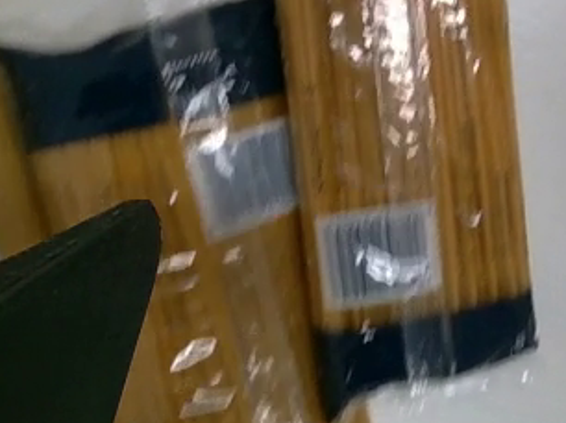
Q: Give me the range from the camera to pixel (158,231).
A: Approximately 0.162 meters.
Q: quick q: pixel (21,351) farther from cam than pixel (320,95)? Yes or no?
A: No.
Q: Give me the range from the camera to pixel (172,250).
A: Approximately 0.218 meters.
